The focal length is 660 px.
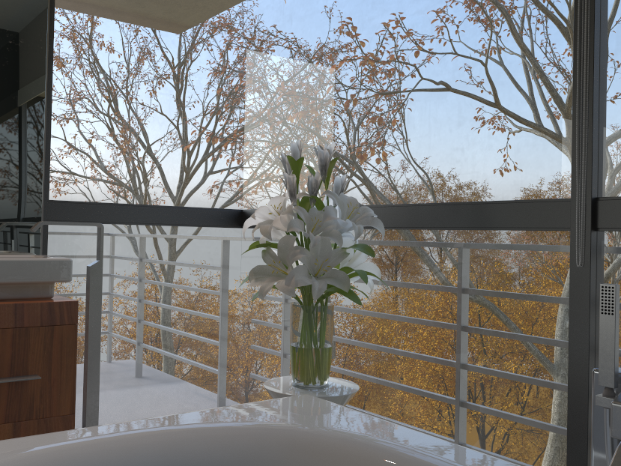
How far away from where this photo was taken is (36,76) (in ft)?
8.78

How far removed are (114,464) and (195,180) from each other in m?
4.65

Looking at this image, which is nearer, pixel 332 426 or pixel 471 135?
pixel 332 426

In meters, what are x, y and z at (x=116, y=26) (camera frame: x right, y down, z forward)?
(-1.66, -1.77, 5.61)

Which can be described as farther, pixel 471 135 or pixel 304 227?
pixel 471 135

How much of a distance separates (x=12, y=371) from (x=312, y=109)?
34.8 feet

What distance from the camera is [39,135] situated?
8.82ft

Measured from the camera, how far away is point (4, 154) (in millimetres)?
2606

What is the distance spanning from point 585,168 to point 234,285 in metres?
4.35

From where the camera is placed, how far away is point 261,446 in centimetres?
152

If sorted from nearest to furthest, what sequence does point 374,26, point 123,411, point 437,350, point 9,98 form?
point 9,98, point 374,26, point 123,411, point 437,350

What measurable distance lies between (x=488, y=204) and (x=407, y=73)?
2.66 m

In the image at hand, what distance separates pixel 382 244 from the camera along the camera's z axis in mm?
6691

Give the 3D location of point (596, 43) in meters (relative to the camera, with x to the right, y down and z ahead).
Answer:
(0.79, -0.53, 1.87)

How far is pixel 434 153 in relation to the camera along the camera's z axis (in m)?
4.40

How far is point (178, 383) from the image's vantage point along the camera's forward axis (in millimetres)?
8227

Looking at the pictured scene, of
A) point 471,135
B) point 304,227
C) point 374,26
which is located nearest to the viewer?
point 304,227

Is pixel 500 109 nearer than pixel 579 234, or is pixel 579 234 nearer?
pixel 579 234

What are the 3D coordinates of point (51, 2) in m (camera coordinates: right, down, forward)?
(-1.08, -0.96, 2.73)

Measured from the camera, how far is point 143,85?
18.2ft

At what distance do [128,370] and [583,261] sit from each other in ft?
24.2

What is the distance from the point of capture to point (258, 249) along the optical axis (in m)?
5.73

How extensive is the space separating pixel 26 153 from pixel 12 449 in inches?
63.5
